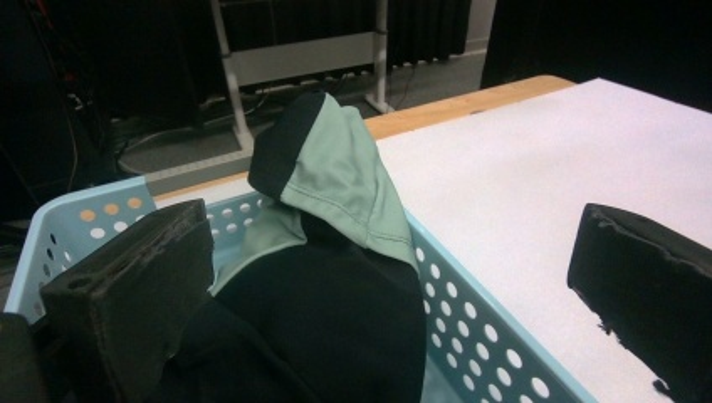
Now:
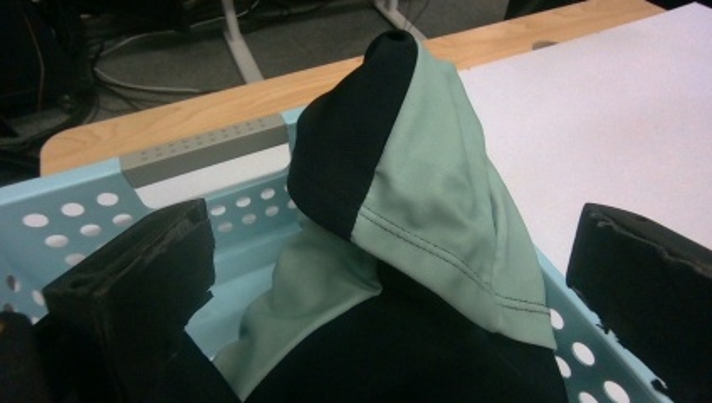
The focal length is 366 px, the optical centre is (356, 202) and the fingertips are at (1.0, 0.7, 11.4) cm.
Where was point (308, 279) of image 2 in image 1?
[261, 239]
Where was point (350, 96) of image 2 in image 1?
[282, 122]
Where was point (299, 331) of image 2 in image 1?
[249, 258]
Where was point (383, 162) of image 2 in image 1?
[300, 155]
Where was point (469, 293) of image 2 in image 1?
[347, 222]
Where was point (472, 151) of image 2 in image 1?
[362, 153]
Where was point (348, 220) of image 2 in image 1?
[279, 189]
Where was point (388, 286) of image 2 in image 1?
[309, 235]
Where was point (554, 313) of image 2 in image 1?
[420, 252]
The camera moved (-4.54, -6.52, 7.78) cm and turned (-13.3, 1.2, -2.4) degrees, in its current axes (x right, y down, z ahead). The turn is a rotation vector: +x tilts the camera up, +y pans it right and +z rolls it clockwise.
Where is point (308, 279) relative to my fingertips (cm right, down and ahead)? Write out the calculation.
Match in image 1: (261, 239)
Lens distortion: small
Without the rotation = (261, 239) rotated by (13.3, -1.2, 2.4) degrees = (253, 149)
Disparity in y = 149 - 279 = -130 px
Pixels from centre = 149 - 202 = -53 px
Depth = (focal length * move down - pixels from centre * move ahead) / disparity = (366 * (-6.52) - (-53) * 7.78) / (-130) = (-2386.32 - (-412.34)) / (-130) = -1973.98 / (-130) = 15.2 cm
Right of the camera = (x - centre x) * depth / focal length = (308 - 356) * 15.2 / 366 = -2.0 cm
Down from the camera = (y - centre y) * depth / focal length = (279 - 202) * 15.2 / 366 = 3.2 cm
From the fingertips = (right, down, depth) - fingertips = (-2.0, 3.2, 15.2) - (1.0, 0.7, 11.4) = (-3.0, 2.5, 3.8) cm
If I closed now, would that point be between the fingertips? no
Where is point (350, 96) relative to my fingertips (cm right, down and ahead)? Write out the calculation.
Match in image 1: (282, 122)
Lens distortion: small
Without the rotation = (282, 122) rotated by (13.3, -1.2, 2.4) degrees = (273, 22)
Disparity in x = 273 - 350 = -77 px
Pixels from centre = 273 - 356 = -83 px
Depth = (focal length * move right - pixels from centre * move ahead) / disparity = (366 * (-4.54) - (-83) * 7.78) / (-77) = (-1661.64 - (-645.74)) / (-77) = -1015.9 / (-77) = 13.2 cm
Right of the camera = (x - centre x) * depth / focal length = (350 - 356) * 13.2 / 366 = -0.2 cm
Down from the camera = (y - centre y) * depth / focal length = (96 - 202) * 13.2 / 366 = -3.8 cm
From the fingertips = (right, down, depth) - fingertips = (-0.2, -3.8, 13.2) - (1.0, 0.7, 11.4) = (-1.2, -4.5, 1.8) cm
If I closed now, would that point be between the fingertips? no
